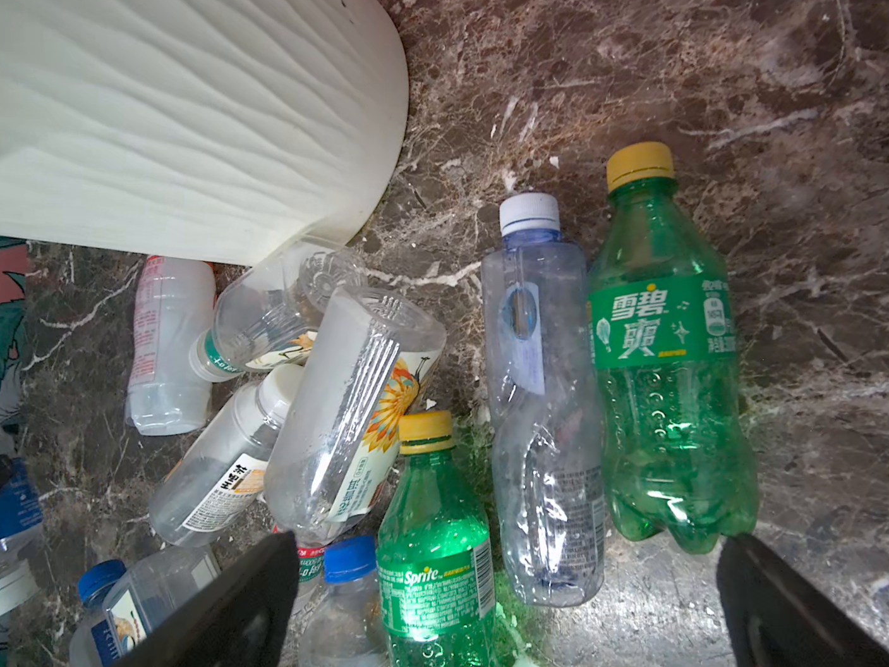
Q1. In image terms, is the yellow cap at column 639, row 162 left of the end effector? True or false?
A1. False.

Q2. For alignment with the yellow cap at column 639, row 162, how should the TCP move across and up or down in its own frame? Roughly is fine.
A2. Right 6 cm; up 6 cm.

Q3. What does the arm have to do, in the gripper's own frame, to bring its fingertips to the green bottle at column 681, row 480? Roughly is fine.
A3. Right 7 cm; down 4 cm; forward 6 cm.

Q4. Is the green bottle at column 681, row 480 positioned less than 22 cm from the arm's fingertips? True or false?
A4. True.

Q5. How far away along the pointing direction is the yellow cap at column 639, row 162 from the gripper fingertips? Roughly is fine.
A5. Around 14 cm.

